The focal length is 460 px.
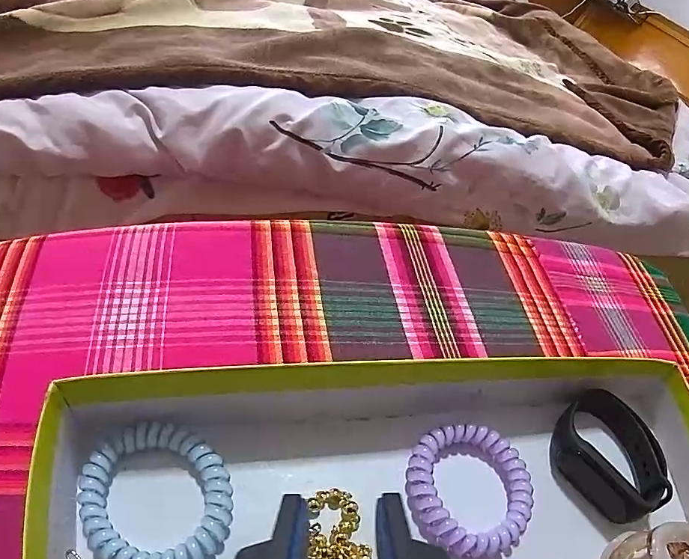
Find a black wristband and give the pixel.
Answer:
(606, 456)

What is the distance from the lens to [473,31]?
1137 millimetres

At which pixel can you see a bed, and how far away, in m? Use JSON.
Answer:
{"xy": [277, 89], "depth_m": 0.487}

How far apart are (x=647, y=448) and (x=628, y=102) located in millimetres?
1088

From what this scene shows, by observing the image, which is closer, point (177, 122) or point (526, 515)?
point (526, 515)

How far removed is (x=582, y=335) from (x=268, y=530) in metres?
0.202

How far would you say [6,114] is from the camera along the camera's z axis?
378 millimetres

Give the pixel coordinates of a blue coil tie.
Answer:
(153, 501)

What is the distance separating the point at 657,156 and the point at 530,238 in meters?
0.716

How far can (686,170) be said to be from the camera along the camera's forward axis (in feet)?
2.741

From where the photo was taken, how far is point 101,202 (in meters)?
0.457

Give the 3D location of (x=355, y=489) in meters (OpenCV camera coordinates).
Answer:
(0.004, 0.072, 0.147)

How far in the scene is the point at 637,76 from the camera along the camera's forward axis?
1.053 m

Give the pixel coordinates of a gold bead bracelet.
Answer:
(337,542)

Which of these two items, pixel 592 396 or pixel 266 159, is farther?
pixel 266 159

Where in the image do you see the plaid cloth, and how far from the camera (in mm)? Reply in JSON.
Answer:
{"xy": [172, 306], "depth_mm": 191}

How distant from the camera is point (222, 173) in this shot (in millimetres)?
456

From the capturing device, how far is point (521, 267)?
0.267 metres

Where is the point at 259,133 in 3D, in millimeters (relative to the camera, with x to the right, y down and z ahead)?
(-85, -152, 451)

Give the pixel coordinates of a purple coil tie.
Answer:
(468, 493)

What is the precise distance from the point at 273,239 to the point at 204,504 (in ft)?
0.451

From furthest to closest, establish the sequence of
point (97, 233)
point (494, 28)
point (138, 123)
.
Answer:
1. point (494, 28)
2. point (138, 123)
3. point (97, 233)

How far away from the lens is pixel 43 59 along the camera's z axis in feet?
1.500
